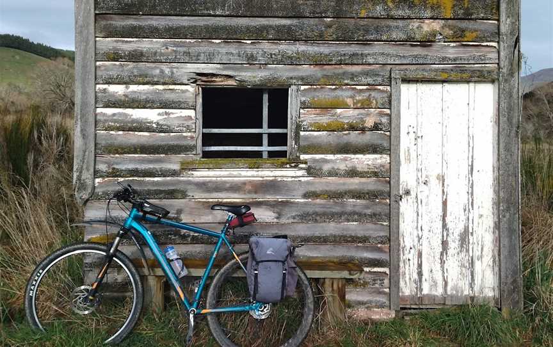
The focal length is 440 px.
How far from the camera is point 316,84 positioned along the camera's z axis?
13.9 feet

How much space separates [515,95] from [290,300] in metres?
2.93

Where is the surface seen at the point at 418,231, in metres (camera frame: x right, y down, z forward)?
(1.39, 0.57, 4.30)

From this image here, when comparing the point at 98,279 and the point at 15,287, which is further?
the point at 15,287

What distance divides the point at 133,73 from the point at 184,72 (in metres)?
0.47

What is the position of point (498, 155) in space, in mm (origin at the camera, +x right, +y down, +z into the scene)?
(2168, -172, 4277)

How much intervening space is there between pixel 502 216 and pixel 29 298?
434cm

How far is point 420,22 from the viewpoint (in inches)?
167

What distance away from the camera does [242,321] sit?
387 centimetres

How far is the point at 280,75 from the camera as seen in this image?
4207 millimetres

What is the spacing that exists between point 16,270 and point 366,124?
3.93 metres

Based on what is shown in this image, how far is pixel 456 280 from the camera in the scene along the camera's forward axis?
4.30 meters

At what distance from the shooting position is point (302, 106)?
4223 millimetres

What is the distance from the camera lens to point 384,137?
14.0ft

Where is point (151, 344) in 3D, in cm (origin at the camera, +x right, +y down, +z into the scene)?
(-106, 145, 370)

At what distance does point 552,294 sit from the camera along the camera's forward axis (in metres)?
4.05

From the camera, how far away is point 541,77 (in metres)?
7.16

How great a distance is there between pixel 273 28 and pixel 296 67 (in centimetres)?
43

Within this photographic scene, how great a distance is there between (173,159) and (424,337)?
282cm
